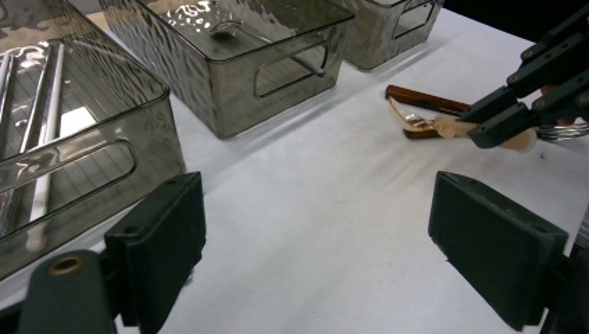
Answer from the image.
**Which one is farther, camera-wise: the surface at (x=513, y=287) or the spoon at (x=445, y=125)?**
The spoon at (x=445, y=125)

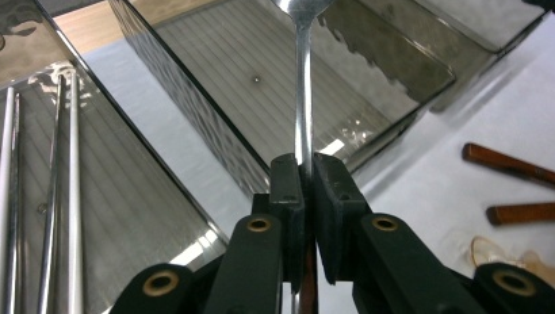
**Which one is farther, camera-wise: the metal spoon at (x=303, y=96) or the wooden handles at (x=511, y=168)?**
The wooden handles

